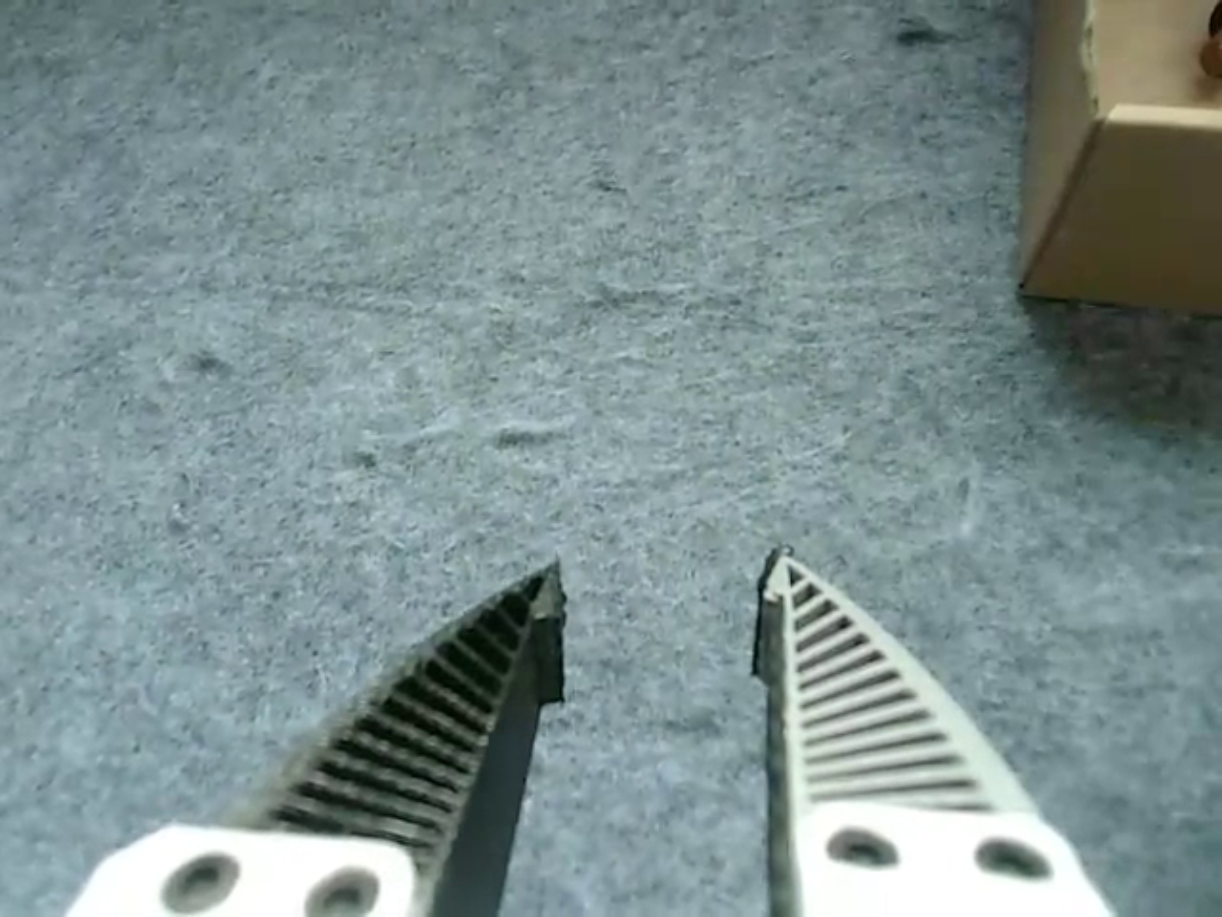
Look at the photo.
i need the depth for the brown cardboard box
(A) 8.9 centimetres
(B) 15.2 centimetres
(B)
